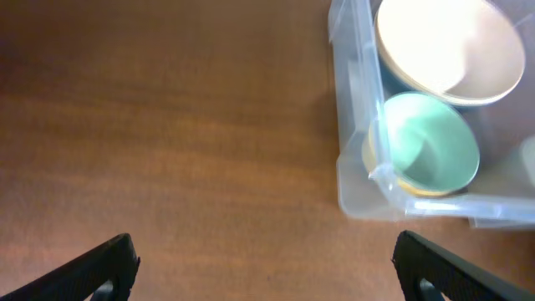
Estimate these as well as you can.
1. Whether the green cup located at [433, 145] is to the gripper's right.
yes
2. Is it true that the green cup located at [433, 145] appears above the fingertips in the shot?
yes
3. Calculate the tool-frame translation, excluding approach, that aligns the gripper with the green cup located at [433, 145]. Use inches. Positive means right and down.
8.4, 2.9
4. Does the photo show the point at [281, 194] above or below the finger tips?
above
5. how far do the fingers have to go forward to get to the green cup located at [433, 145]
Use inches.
9.7
